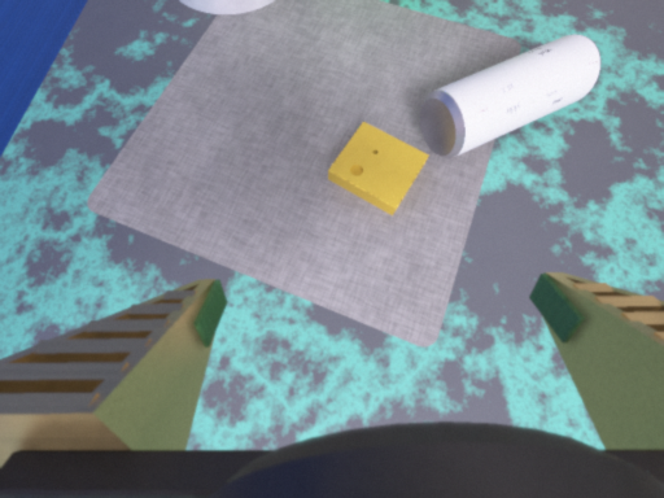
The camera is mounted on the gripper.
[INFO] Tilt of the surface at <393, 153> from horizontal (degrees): 0 deg
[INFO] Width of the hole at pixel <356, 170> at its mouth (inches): 0.4 inches
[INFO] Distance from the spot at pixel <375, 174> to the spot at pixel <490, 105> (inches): 3.7 inches
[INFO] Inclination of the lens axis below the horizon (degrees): 73 deg
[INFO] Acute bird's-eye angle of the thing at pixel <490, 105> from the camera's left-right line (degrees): 26 deg
